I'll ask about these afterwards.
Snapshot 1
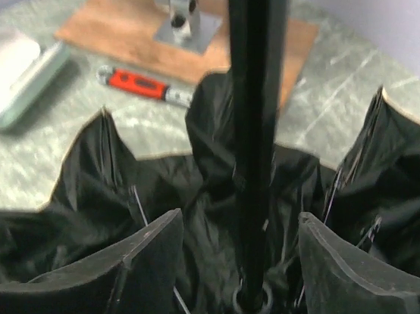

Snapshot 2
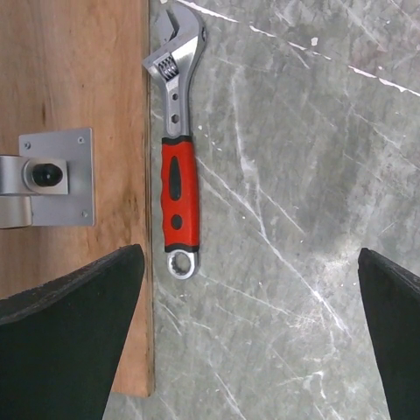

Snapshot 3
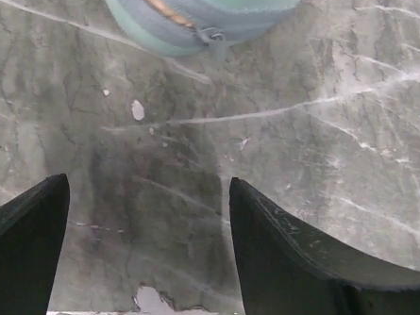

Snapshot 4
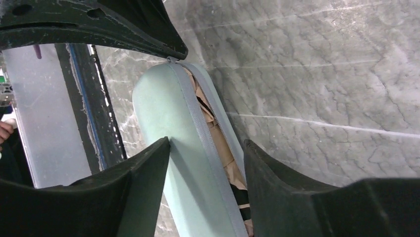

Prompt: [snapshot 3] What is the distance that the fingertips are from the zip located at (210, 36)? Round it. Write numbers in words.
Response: Six centimetres

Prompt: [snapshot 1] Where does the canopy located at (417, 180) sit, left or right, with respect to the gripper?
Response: Right

